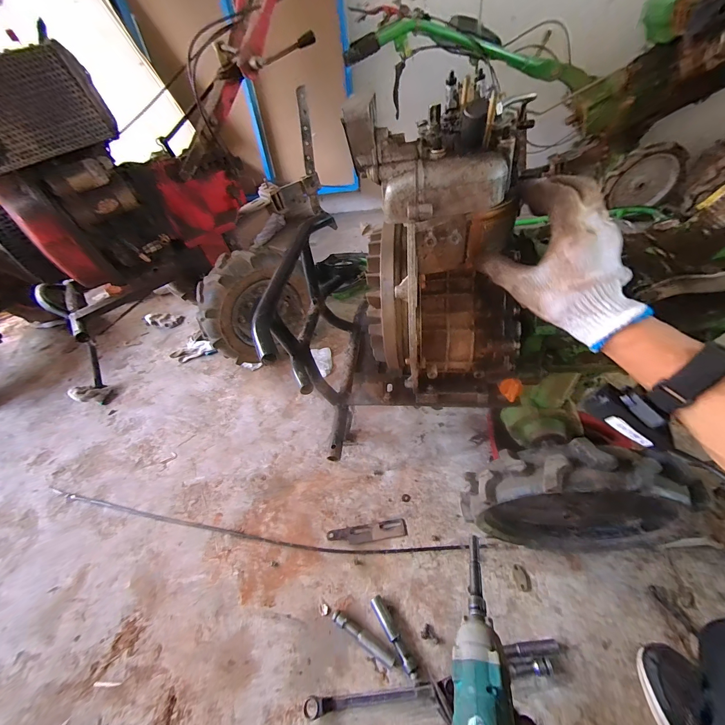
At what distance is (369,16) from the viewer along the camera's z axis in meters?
1.24

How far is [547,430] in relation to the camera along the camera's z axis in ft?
1.96

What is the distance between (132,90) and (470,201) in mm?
1612

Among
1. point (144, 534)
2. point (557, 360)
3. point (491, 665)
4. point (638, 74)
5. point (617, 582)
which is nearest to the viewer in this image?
point (491, 665)

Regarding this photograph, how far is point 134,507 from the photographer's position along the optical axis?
72.6 cm

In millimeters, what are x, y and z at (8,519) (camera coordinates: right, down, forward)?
(-760, 338, 659)

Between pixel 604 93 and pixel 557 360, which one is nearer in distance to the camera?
pixel 557 360

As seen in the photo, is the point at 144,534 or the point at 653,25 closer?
the point at 144,534

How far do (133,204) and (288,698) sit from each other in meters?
1.06

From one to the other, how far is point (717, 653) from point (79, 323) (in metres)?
1.15

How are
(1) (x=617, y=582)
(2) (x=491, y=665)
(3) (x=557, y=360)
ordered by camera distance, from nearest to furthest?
(2) (x=491, y=665), (3) (x=557, y=360), (1) (x=617, y=582)

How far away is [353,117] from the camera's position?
0.923 ft

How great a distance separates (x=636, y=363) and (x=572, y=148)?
1592 millimetres

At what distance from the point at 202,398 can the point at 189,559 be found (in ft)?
1.37

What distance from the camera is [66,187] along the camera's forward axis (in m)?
0.64

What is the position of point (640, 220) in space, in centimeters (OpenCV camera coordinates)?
(121.9, -62.2, 134.7)

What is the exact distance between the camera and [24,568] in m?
0.67

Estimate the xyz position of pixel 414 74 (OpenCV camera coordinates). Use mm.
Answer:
(166, -921, 983)

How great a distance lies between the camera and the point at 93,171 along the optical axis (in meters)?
0.65

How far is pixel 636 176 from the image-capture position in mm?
1377

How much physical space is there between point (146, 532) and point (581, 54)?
7.589 feet

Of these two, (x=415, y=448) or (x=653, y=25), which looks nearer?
(x=415, y=448)

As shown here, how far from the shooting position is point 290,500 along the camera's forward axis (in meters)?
0.74
